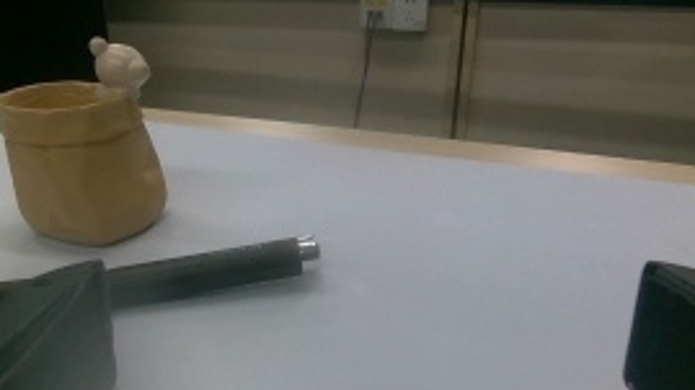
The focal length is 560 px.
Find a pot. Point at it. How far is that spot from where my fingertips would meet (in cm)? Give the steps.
Where the fingertips would meet: at (361, 277), depth ≈ 11.2 cm
Pot: at (81, 161), depth ≈ 29.1 cm
Forward = object depth − fingertip depth = 29.1 − 11.2 = 17.9 cm
Right of the fingertips ≈ -13.1 cm
Down from the fingertips ≈ -5.0 cm
Distance = √(forward² + right² + down²) = √(17.9² + (-13.1)² + (-5.0)²) = 22.7 cm
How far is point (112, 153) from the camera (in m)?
0.300
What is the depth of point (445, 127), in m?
1.526
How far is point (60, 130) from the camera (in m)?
0.284
